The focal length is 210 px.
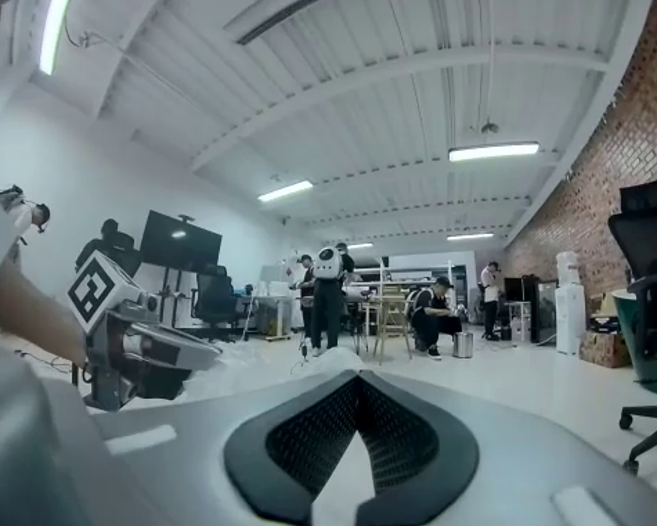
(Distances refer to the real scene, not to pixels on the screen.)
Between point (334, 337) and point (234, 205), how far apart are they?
133.62 inches

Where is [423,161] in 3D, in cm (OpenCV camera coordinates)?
(146.6, -164.5, 293.3)

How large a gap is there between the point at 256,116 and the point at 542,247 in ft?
16.42

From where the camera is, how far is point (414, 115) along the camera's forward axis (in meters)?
2.18

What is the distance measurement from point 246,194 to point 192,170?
1251 mm

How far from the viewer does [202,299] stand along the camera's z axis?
2832mm

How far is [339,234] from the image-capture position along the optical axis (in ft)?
19.44

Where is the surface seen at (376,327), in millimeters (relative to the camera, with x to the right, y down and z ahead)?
(1138, 1548, 4771)

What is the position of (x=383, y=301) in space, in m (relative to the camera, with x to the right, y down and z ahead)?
(0.605, 0.420, 2.222)

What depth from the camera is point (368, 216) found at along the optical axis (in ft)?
16.16

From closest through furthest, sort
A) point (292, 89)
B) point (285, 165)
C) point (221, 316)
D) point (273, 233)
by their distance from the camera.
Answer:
point (292, 89) < point (221, 316) < point (285, 165) < point (273, 233)

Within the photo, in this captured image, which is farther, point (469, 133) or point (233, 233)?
point (233, 233)

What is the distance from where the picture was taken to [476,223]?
176.76 inches

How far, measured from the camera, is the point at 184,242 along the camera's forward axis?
2.93 meters

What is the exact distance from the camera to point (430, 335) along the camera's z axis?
2336 millimetres

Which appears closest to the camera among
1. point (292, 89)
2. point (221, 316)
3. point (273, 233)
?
point (292, 89)

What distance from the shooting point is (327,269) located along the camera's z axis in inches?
97.97

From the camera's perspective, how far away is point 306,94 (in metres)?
2.05

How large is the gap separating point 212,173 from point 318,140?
2.20 meters

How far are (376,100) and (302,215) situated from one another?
352.6 cm

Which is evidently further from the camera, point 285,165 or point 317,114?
point 285,165

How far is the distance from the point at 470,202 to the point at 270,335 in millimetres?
4814

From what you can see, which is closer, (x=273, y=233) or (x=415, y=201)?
(x=415, y=201)
